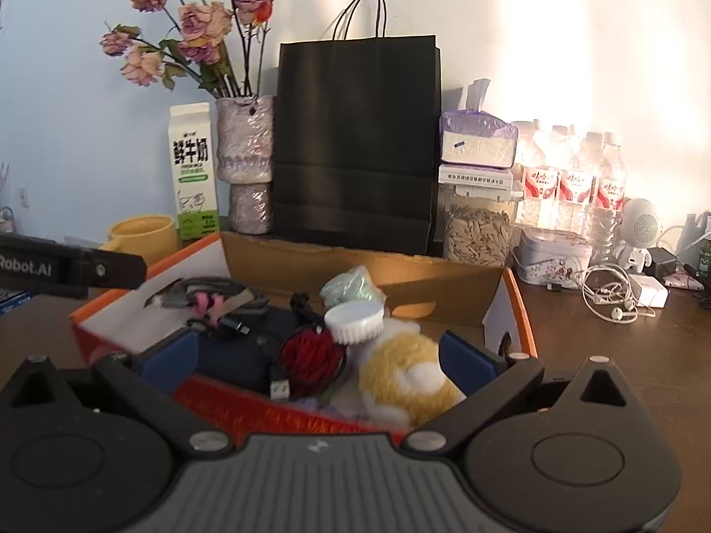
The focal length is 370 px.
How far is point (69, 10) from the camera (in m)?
0.833
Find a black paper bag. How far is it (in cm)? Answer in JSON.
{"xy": [355, 106], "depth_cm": 51.5}
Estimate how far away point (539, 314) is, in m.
0.382
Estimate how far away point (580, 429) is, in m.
0.050
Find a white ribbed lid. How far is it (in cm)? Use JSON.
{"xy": [353, 322], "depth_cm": 24.0}
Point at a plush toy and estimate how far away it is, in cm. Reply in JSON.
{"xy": [405, 390], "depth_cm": 19.2}
